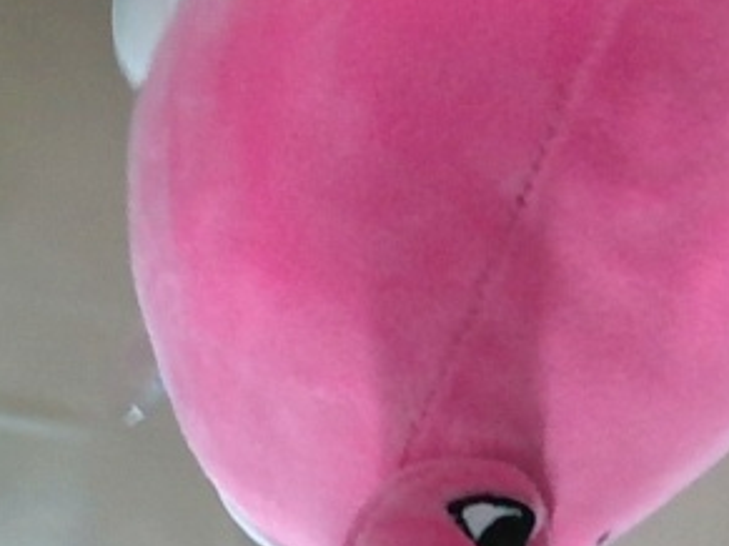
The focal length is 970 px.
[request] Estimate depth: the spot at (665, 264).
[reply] 145 millimeters
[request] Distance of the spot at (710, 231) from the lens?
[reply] 146 millimeters
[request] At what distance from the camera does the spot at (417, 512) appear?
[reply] 129 millimeters
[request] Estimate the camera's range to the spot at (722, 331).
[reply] 148 millimeters
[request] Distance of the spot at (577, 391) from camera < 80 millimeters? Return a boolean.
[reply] false
